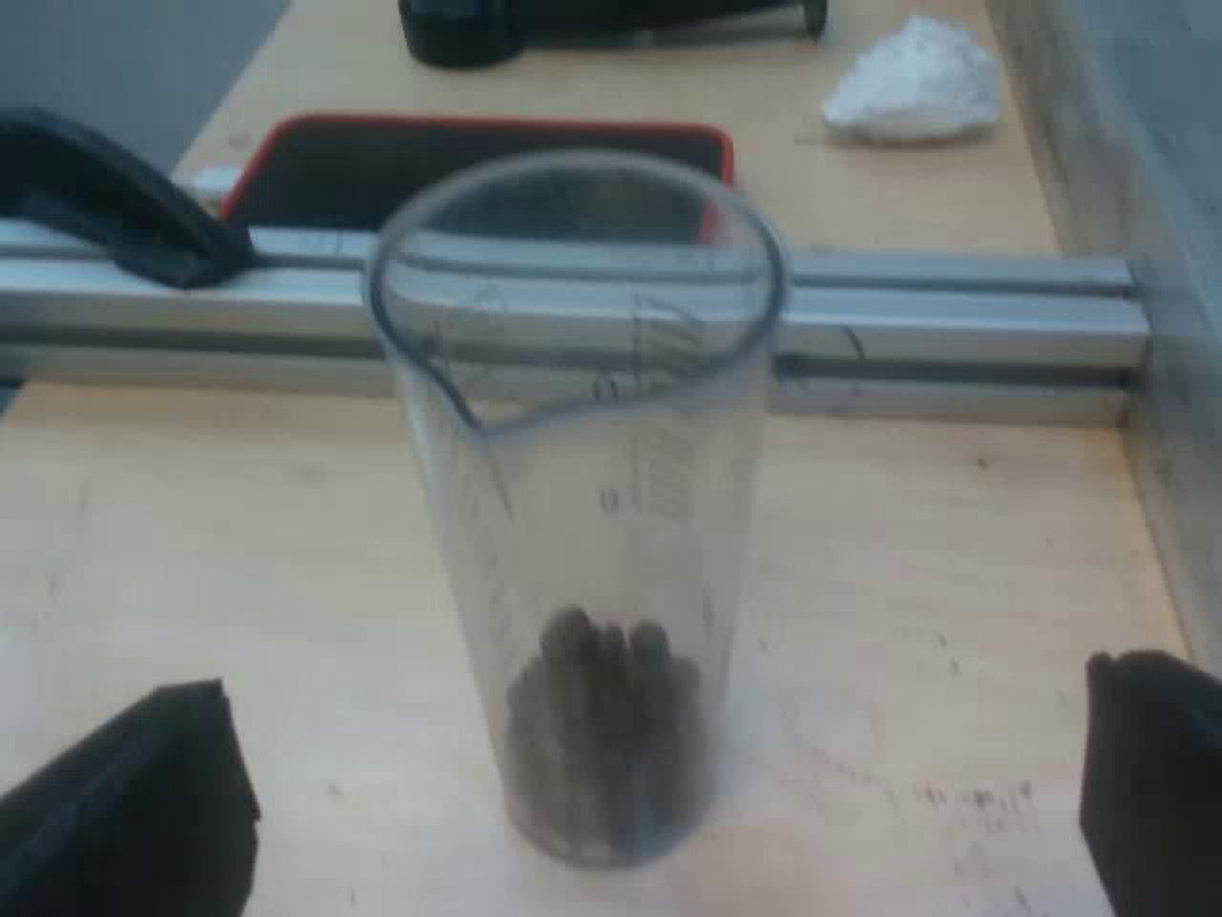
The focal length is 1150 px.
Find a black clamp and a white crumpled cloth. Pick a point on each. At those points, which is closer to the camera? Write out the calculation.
Black clamp: pixel (96, 191), depth ≈ 28.3 cm
White crumpled cloth: pixel (917, 86), depth ≈ 36.4 cm
Comparison: 28.3 < 36.4
Answer: black clamp
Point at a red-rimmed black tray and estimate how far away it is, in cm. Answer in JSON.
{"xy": [363, 169], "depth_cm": 34.8}
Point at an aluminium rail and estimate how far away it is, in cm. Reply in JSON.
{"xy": [955, 316], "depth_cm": 27.4}
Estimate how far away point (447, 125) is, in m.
0.366
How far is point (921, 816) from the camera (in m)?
0.214
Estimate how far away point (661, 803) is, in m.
0.201
